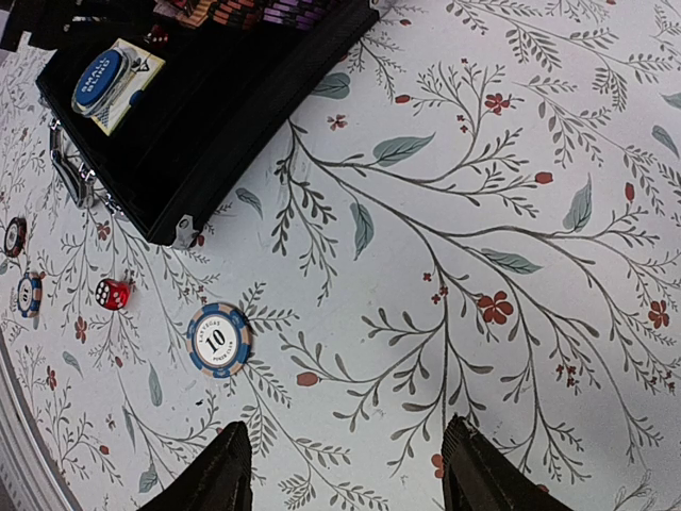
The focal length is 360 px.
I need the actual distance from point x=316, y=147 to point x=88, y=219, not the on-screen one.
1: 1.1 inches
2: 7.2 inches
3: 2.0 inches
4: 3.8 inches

2

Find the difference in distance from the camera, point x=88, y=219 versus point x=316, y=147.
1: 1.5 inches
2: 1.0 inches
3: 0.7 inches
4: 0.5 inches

1

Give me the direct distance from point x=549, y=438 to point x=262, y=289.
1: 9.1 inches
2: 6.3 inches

2

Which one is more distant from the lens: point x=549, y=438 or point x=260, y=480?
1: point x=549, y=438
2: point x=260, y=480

2

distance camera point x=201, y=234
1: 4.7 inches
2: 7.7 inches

2

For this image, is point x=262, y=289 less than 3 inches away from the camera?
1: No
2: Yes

1

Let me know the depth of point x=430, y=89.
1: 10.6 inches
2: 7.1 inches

2

